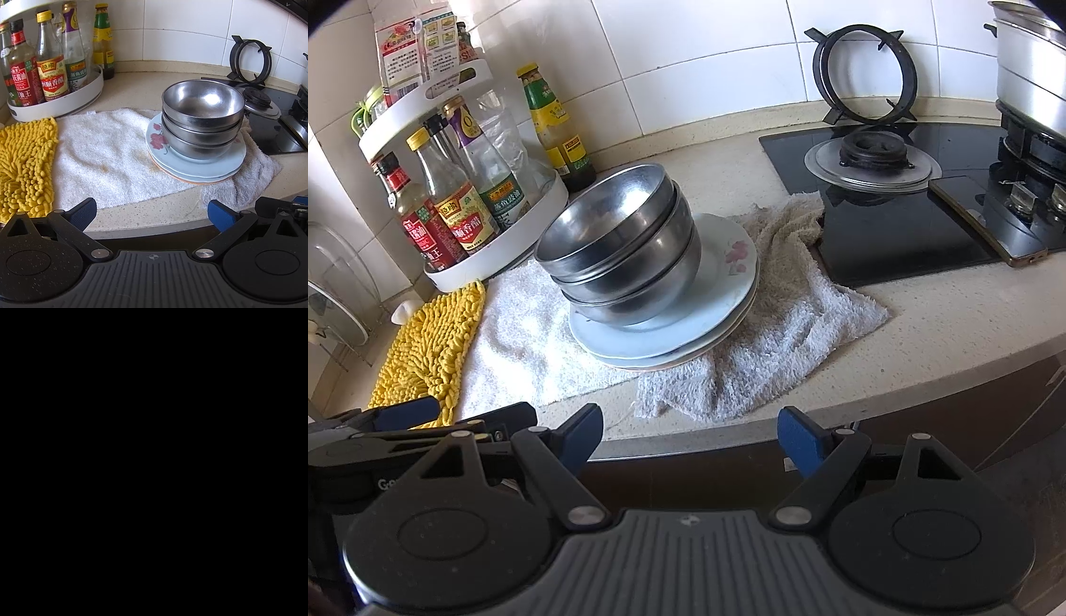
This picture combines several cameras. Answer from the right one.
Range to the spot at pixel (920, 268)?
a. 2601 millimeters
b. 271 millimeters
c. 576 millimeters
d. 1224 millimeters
b
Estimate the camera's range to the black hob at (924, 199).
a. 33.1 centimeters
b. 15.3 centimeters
a
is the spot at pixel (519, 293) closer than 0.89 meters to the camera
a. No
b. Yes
b
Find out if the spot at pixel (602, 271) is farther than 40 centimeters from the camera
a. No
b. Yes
a
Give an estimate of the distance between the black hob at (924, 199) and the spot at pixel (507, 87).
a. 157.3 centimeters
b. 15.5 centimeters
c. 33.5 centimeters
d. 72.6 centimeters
d
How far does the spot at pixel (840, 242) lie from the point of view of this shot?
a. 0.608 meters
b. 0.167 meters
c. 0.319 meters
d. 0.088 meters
c
